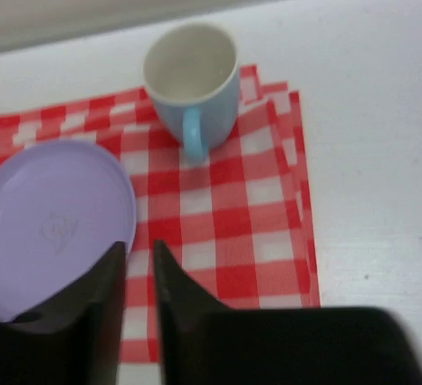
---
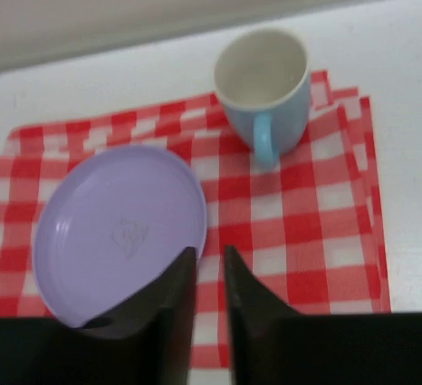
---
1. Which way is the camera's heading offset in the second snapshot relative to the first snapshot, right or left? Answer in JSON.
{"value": "left"}
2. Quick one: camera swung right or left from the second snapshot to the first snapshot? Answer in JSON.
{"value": "right"}
